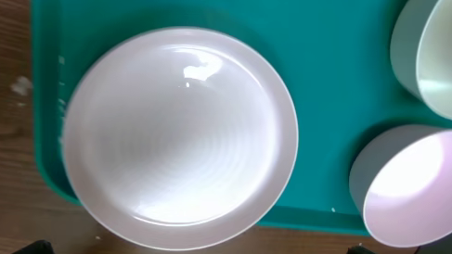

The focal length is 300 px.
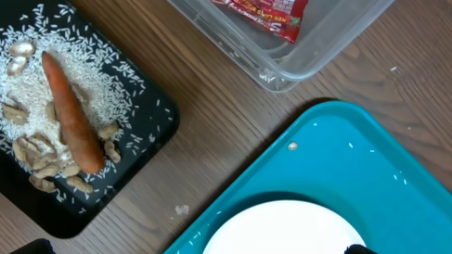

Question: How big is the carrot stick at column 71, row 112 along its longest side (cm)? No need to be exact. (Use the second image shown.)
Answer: 13

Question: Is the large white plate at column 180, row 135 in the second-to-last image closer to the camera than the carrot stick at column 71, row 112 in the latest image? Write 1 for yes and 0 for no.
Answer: 1

